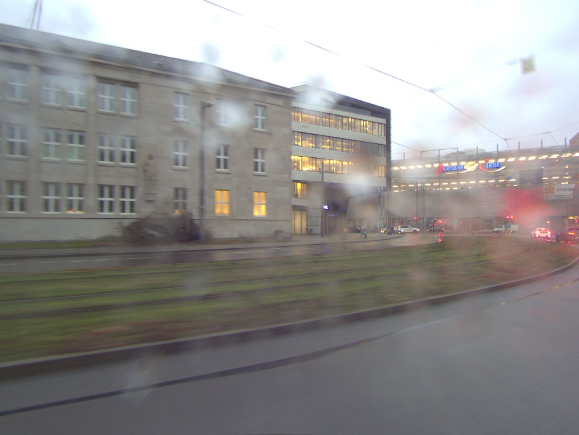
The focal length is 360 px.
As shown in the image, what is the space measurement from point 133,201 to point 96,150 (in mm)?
7118

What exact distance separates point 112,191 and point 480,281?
29605 millimetres

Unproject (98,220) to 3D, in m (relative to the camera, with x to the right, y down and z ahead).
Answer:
(-13.18, 0.19, 24.23)

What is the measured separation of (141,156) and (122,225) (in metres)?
6.44

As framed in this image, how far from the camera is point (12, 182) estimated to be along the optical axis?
25.8 meters

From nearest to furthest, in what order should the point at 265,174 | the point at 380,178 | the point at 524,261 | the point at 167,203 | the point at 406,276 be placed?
the point at 406,276 < the point at 524,261 < the point at 167,203 < the point at 265,174 < the point at 380,178

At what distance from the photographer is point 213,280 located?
815 centimetres

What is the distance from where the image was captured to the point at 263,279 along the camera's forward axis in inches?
327

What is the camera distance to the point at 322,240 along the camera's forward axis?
88.7 feet

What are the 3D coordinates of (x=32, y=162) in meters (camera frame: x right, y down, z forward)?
(-16.65, -3.38, 22.53)

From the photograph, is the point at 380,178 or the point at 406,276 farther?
the point at 380,178

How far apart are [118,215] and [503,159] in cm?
3405

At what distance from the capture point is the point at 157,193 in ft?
85.6

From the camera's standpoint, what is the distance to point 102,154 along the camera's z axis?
29.9 meters

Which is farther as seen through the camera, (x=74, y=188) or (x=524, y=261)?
(x=74, y=188)

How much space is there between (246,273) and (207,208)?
19510mm

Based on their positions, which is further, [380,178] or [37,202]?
[380,178]

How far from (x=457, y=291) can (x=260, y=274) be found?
452 cm

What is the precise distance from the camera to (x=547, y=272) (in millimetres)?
11080

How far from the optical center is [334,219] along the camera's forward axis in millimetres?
65484

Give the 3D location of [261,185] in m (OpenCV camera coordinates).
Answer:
(-2.34, -2.62, 29.97)

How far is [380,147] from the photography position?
217 ft

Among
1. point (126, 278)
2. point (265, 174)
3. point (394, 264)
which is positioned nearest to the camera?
point (126, 278)
